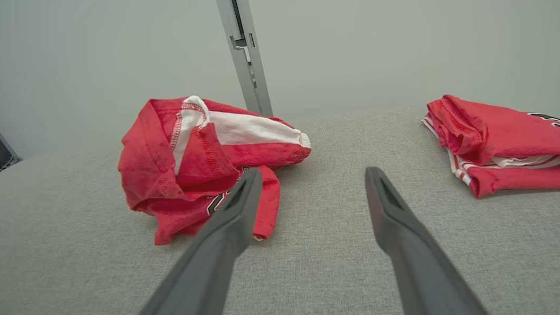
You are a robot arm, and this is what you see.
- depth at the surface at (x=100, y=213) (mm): 339
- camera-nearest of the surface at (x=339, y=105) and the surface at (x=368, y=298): surface at (x=368, y=298)
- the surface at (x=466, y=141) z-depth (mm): 254
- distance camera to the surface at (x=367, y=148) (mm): 351
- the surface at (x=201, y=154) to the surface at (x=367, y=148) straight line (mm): 218
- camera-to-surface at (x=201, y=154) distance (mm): 250
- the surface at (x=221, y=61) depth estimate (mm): 770
